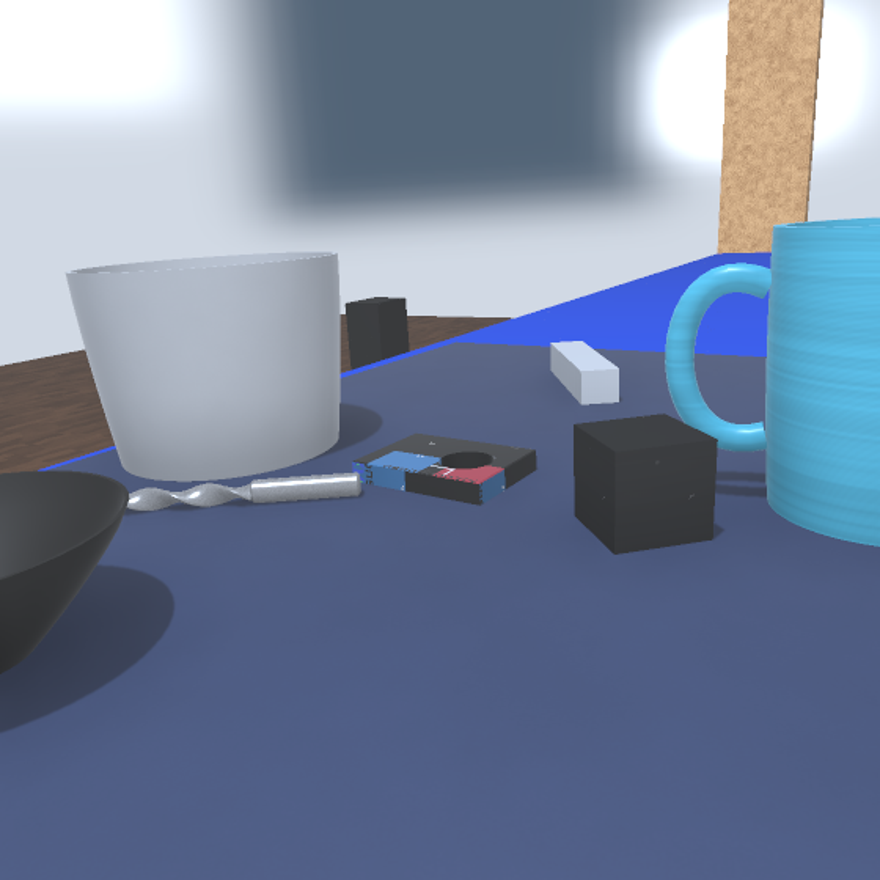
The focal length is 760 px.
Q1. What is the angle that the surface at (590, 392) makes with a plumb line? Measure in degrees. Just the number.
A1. 0

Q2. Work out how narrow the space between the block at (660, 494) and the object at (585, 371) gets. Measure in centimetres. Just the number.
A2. 15

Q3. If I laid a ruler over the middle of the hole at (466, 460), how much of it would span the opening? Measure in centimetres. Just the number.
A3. 2

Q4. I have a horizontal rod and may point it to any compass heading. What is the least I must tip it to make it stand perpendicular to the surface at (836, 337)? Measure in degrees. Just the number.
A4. 1

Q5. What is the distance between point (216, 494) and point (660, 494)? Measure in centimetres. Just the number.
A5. 17

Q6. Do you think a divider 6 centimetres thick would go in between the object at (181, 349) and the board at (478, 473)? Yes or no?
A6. No.

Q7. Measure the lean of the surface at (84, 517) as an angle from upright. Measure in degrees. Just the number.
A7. 37

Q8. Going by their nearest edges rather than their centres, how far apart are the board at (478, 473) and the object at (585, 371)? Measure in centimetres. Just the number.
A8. 11

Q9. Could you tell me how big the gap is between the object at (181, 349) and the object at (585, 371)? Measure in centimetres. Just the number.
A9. 13

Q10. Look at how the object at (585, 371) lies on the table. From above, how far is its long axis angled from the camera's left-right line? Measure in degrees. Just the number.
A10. 88

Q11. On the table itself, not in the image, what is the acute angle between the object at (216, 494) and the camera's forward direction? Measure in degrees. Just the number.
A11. 88

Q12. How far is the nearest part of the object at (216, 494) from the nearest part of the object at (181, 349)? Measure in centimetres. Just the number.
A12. 3

